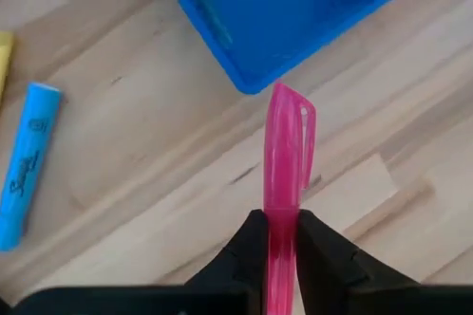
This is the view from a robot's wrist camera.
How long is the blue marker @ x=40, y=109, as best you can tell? 11.9 cm
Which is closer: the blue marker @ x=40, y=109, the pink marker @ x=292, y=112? The pink marker
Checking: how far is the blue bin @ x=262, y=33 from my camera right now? 21.7 cm
